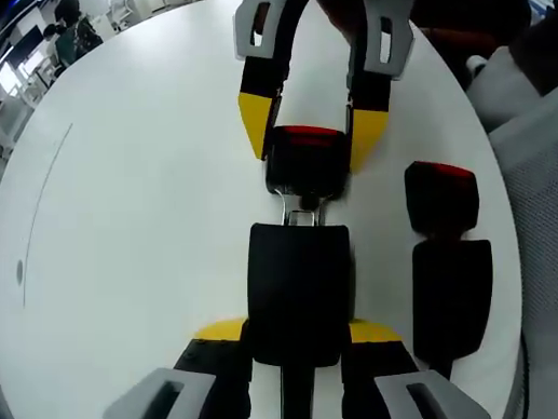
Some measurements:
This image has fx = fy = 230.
Am I right that the spot at (380, 294) is closer to the camera than the spot at (409, 154), or not?
A: Yes
B: No
A
Can you tell if the spot at (418, 117) is closer to the camera than the spot at (157, 332)?
A: No
B: Yes
A
whether the spot at (235, 176) is farther from the viewer than the spot at (300, 198)
A: Yes
B: No
A
Is the spot at (286, 228) at less than 6 centimeters from the camera?
A: No
B: Yes
A
Can you measure the spot at (409, 154) to the spot at (380, 294)?
A: 21.0 centimeters
B: 41.3 centimeters
C: 10.7 centimeters
D: 80.9 centimeters
C
